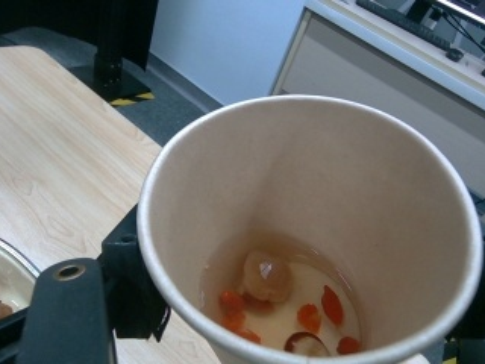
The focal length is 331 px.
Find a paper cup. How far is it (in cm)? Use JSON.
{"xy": [305, 173], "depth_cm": 11.7}
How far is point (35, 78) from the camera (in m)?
0.52
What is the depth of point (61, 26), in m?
1.58
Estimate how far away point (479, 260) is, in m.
0.06
